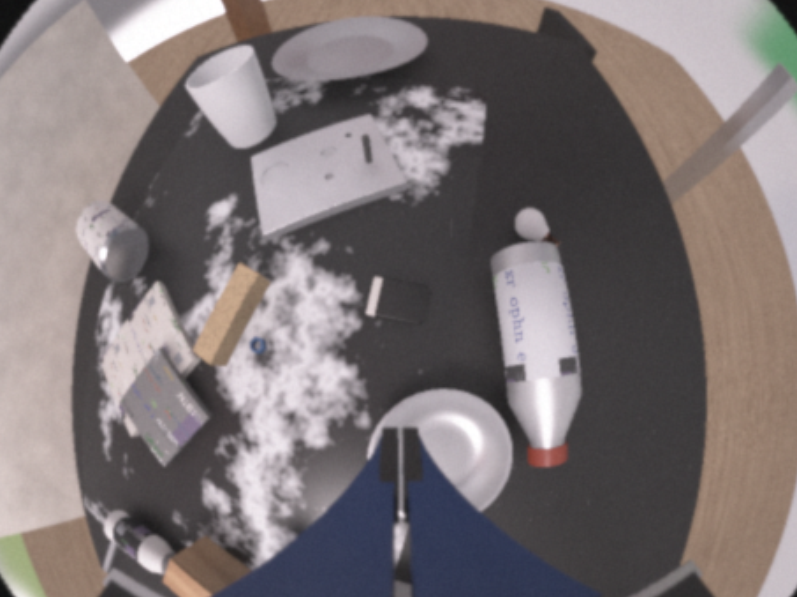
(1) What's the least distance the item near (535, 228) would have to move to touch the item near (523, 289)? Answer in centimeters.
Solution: About 1.5 centimeters
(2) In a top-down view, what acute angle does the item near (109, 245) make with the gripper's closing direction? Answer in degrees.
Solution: About 28 deg
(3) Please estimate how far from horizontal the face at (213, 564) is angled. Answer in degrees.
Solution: About 90 deg
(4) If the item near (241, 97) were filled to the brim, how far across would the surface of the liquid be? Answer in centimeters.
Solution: About 7.5 centimeters
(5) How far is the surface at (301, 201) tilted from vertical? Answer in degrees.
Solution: About 90 deg
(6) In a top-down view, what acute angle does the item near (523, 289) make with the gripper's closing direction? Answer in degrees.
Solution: About 87 deg
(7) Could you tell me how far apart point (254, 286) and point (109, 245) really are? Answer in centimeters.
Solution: About 18.2 centimeters
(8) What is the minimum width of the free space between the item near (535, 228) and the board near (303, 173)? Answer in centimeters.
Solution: About 10.3 centimeters
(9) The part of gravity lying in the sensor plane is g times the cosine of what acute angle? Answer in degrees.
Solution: About 74 deg
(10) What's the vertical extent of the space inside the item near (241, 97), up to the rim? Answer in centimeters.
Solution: About 10.1 centimeters
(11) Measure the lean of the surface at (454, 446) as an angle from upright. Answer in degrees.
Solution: About 90 deg
